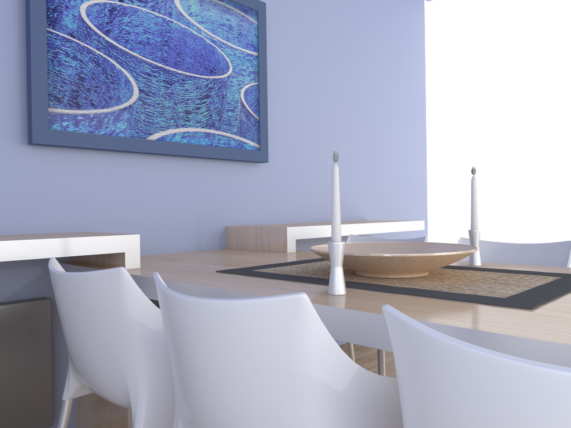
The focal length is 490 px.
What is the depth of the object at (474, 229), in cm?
171.4
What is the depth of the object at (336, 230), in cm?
117.4
